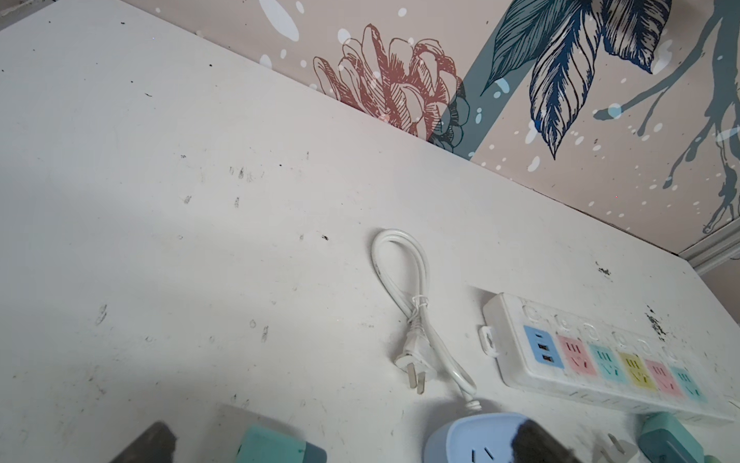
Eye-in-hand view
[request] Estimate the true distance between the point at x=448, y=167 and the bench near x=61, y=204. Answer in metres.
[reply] Approximately 0.460 metres
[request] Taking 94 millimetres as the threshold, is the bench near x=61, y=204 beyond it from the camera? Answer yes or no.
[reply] Yes
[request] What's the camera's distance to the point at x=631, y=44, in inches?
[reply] Approximately 21.1 inches
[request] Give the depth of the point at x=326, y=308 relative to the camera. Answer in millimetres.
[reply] Approximately 276 millimetres
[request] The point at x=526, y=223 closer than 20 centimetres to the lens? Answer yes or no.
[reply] No
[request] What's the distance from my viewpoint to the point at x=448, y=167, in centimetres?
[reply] Approximately 53.9 centimetres
